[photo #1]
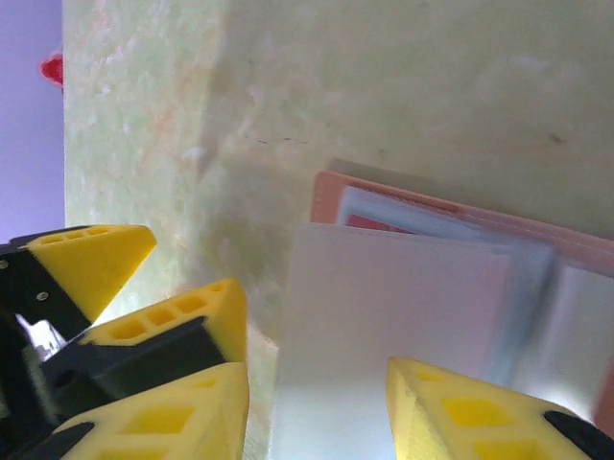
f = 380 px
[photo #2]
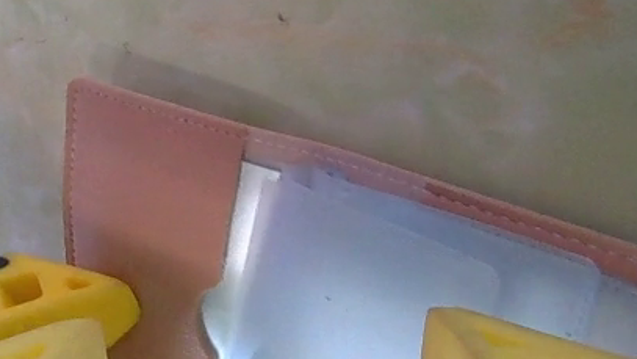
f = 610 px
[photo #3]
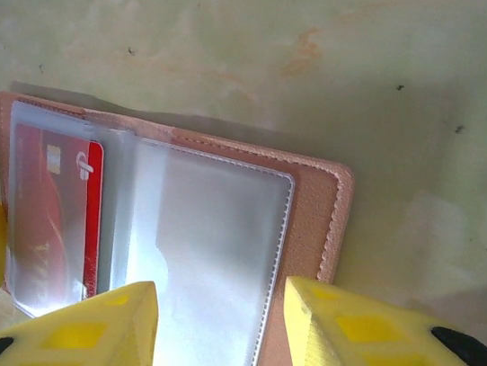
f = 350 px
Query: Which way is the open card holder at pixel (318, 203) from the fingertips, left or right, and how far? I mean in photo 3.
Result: About 29 mm right, I think.
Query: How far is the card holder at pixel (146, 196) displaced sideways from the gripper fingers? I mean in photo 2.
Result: That's 31 mm left.
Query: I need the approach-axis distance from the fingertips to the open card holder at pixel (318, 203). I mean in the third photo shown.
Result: 18 mm.
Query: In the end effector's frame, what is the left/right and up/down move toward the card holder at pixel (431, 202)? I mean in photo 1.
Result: 38 mm right and 29 mm up.
